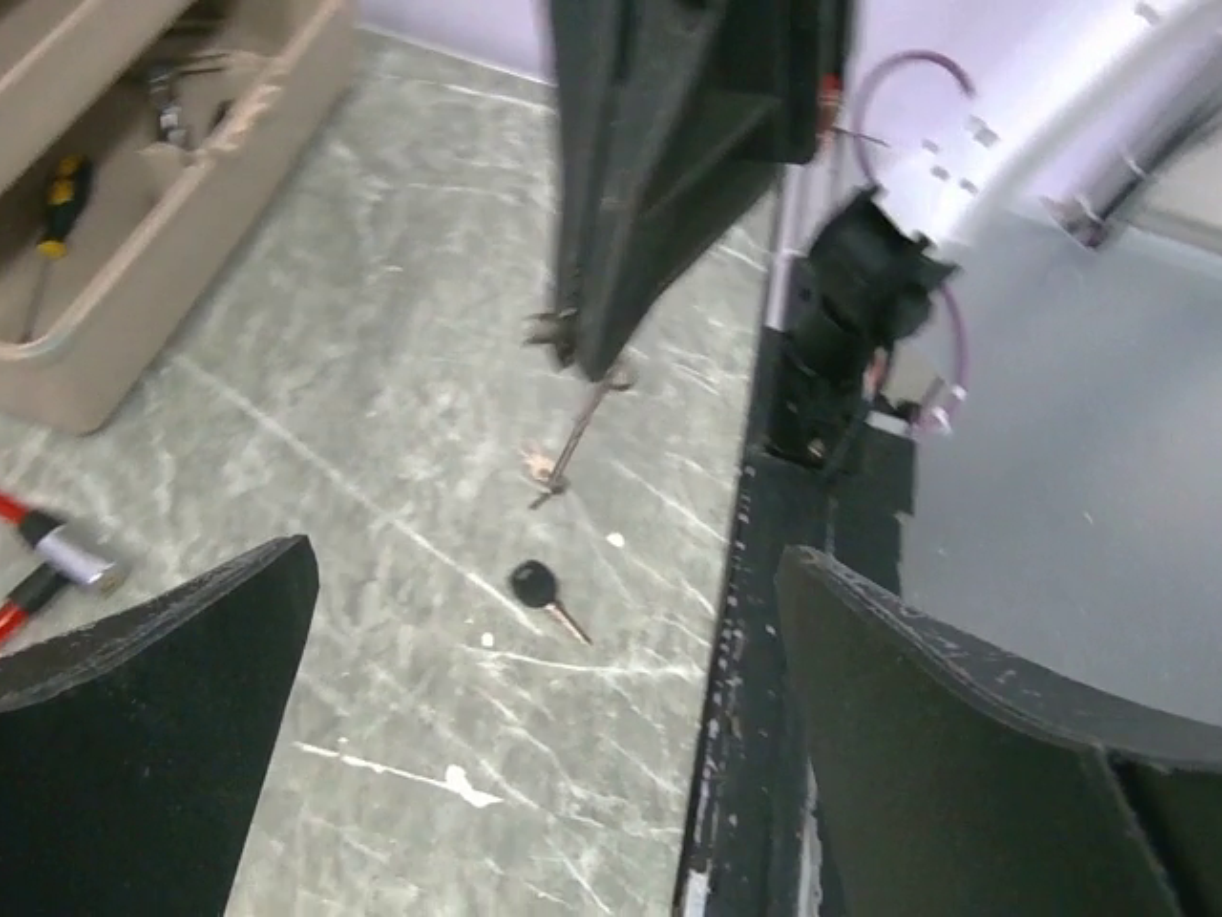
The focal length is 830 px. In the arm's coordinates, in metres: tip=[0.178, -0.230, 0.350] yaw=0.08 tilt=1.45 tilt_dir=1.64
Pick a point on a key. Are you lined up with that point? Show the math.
Key: at (535, 591)
Where the gripper would land if lowered straight down: (462, 833)
Error right in the picture ≈ 0.032 m
Error up in the picture ≈ 0.138 m
Picture right, in the arm's axes = (cos(yaw), sin(yaw)) = (cos(0.08), sin(0.08)) = (0.997, 0.080)
Picture up, in the arm's axes = (-sin(yaw), cos(yaw)) = (-0.080, 0.997)
Move = error right × picture right + error up × picture up = 0.032 × (0.997, 0.080) + 0.138 × (-0.080, 0.997) = (0.021, 0.140) m
Target = tip + move = (0.178, -0.230) + (0.021, 0.140) = (0.199, -0.090) m
Distance to move = √(0.021² + 0.140²) = 0.142 m
Lined up (within 0.02 m)? 0.142 ≥ 0.02, so no
